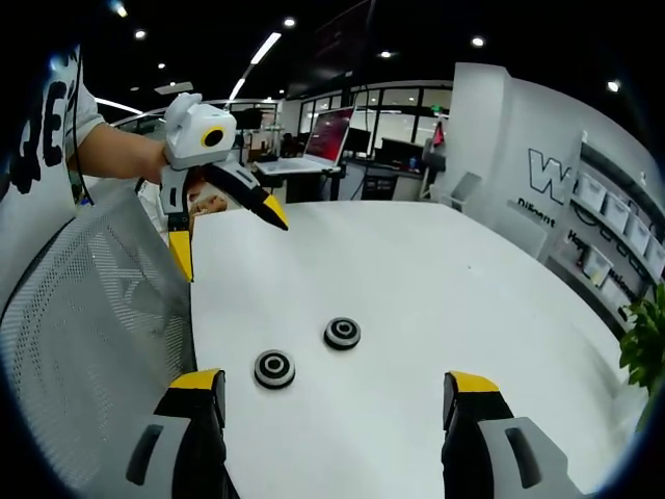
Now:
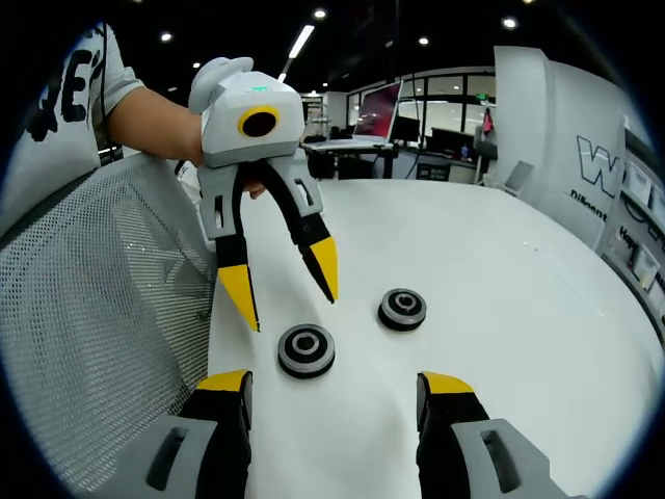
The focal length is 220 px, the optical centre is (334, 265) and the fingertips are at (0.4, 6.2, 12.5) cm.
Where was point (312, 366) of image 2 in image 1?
[280, 380]
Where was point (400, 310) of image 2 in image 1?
[340, 335]
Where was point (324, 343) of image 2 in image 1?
[287, 364]
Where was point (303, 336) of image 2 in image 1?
[272, 359]
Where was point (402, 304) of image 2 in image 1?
[342, 330]
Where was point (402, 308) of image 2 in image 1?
[342, 333]
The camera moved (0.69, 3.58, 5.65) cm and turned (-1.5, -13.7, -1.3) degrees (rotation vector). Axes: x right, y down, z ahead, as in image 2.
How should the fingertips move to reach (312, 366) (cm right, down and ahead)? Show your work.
Match in image 1: (280, 380)
Lens distortion: too large to triangulate
Depth by eye ~ 13.9 cm
Right of the camera ~ -1.5 cm
Down from the camera ~ 6.9 cm
From the fingertips = (right, down, depth) - fingertips = (-1.5, 6.9, 13.9) - (0.4, 6.2, 12.5) = (-1.9, 0.7, 1.4) cm
Would closing now pinch that exact spot? maybe
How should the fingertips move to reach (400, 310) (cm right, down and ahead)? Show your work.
Match in image 1: (340, 335)
Lens distortion: small
With the camera's turn undone = (340, 335) rotated by (1.5, 13.7, 1.3) degrees = (392, 332)
Disparity in y = 332 - 310 = 22 px
Pixels from centre = 332 - 265 = 67 px
Depth = (focal length * move down - pixels from centre * move ahead) / disparity = (220 * 3.58 - 67 * 5.65) / 22 = (787.6 - 378.55) / 22 = 409.05 / 22 = 18.6 cm
Right of the camera ~ 5.9 cm
Down from the camera ~ 4.0 cm
From the fingertips = (right, down, depth) - fingertips = (5.9, 4.0, 18.6) - (0.4, 6.2, 12.5) = (5.5, -2.2, 6.1) cm
Would closing now pinch that exact spot? no
